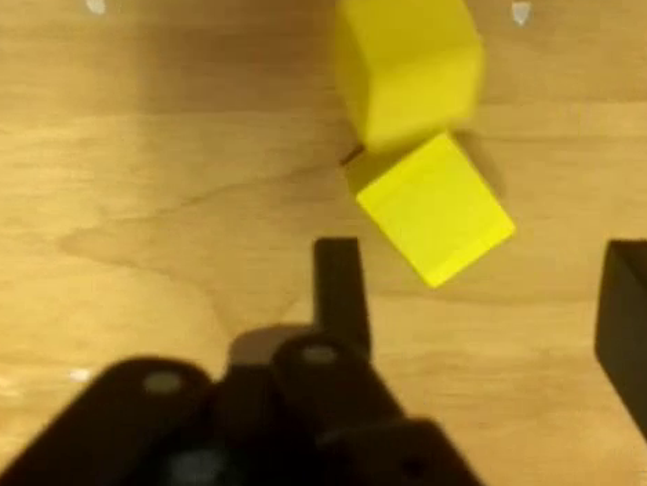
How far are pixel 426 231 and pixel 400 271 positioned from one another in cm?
3.1

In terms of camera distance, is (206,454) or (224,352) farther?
(224,352)

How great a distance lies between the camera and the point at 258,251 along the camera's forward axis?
27.9 centimetres

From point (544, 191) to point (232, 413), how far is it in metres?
0.182

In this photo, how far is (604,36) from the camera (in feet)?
0.869

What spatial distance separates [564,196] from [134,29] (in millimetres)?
128

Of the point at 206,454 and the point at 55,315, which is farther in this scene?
the point at 55,315

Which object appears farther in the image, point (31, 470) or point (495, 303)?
point (495, 303)

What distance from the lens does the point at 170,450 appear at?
108mm

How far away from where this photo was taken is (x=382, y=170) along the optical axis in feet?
0.835

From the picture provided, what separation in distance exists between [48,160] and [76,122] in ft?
0.042

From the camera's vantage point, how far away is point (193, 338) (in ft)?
0.947

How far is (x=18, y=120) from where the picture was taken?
0.250 meters

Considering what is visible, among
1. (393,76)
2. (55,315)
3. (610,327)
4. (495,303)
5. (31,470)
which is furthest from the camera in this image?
(495,303)

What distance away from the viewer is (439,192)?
0.842 ft

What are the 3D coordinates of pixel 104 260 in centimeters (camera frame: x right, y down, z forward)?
(-5.9, 0.5, 27.2)

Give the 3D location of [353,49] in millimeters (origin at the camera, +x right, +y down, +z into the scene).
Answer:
(7, -45, 233)

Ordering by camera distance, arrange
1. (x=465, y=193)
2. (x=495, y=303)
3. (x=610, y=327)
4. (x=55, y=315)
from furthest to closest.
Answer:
(x=495, y=303) → (x=55, y=315) → (x=465, y=193) → (x=610, y=327)

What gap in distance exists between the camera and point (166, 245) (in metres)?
0.273

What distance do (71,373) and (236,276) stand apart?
5.5 centimetres

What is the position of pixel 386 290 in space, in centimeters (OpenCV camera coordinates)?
(1.8, 1.4, 29.2)

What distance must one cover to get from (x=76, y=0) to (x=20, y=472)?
16.1 centimetres

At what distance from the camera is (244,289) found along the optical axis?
284 mm
